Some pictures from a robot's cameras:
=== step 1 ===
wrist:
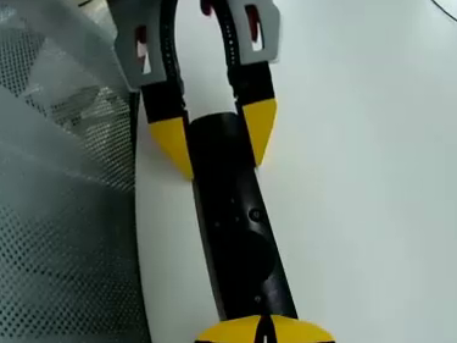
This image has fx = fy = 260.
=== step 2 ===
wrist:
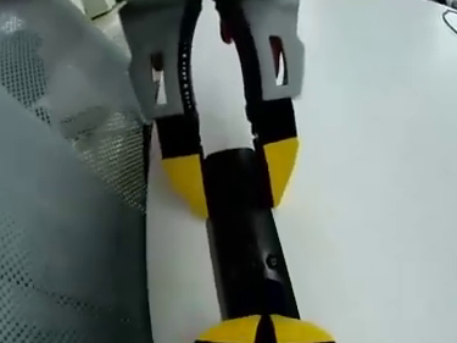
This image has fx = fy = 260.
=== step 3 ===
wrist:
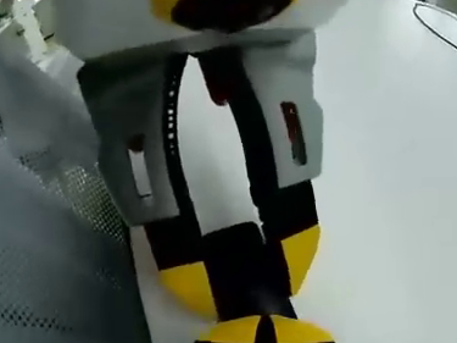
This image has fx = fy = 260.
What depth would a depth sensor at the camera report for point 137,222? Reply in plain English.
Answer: Approximately 3.9 inches.
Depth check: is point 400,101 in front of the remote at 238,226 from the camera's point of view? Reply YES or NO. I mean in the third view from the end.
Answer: NO
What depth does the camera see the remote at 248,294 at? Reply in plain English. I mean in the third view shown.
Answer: 5.0 inches, roughly.
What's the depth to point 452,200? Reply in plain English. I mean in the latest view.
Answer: Around 6.2 inches.
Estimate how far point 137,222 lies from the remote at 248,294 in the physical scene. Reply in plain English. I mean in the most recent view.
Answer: 2.8 inches or so.
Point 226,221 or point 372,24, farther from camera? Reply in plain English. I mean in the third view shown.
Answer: Point 372,24 is farther.
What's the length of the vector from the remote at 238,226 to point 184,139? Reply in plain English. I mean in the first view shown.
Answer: Estimated: 2.3 inches.
